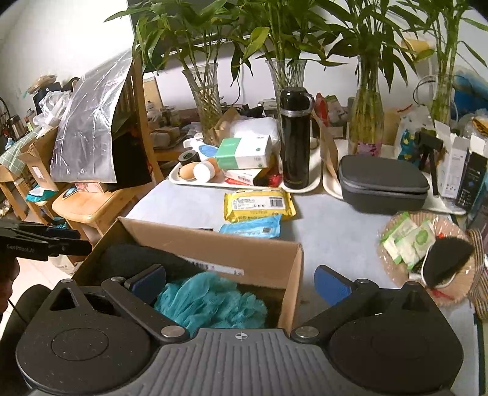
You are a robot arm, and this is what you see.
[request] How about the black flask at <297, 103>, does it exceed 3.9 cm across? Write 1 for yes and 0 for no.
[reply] 1
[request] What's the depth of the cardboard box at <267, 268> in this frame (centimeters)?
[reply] Roughly 25.7 cm
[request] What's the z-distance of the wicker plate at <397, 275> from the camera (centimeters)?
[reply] Roughly 32.4 cm
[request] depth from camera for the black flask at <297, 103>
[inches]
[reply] Roughly 16.1 in
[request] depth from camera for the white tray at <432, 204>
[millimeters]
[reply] Roughly 426 mm
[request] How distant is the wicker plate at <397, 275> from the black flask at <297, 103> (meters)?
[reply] Roughly 0.376 m
